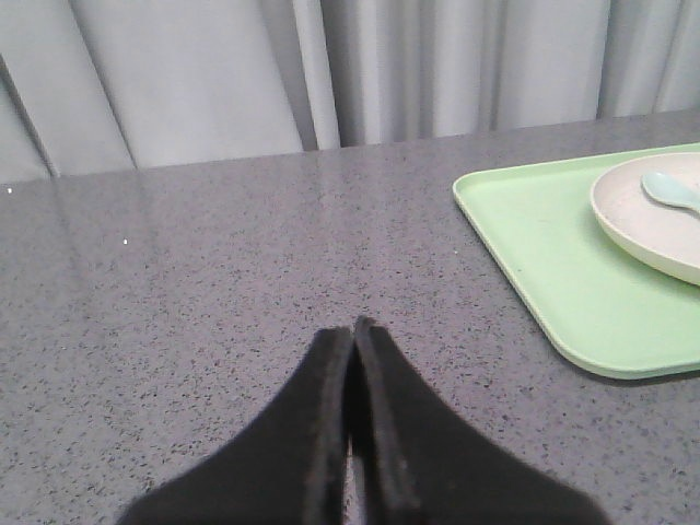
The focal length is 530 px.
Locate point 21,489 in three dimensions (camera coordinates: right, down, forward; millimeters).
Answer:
(-161, 122, 262)

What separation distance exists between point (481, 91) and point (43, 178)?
0.52 meters

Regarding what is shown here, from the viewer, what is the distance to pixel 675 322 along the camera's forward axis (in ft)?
1.05

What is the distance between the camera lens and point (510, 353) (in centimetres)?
31.3

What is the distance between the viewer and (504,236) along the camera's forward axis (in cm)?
42.3

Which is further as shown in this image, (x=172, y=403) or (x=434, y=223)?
(x=434, y=223)

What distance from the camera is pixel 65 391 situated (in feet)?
1.05

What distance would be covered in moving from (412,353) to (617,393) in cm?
10.9

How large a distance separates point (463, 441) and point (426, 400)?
0.01m

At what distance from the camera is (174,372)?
0.32 meters

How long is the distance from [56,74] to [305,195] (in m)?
0.29

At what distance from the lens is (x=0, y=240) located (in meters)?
0.50

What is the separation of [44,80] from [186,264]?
0.29 m

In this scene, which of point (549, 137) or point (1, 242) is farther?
point (549, 137)

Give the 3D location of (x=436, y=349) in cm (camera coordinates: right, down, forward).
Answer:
(5.1, 6.7, 32.1)

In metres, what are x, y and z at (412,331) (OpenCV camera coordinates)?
(0.039, 0.059, 0.337)

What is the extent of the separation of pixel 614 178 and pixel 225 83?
0.39m

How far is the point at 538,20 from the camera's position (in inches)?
22.87

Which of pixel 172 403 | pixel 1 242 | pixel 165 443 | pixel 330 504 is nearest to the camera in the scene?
pixel 330 504

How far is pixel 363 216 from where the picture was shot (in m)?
0.48

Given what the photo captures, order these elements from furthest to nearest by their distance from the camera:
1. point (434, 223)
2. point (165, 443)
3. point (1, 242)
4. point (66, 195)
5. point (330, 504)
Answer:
point (66, 195)
point (1, 242)
point (434, 223)
point (165, 443)
point (330, 504)

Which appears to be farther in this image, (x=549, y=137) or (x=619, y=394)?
(x=549, y=137)

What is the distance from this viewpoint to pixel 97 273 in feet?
1.42
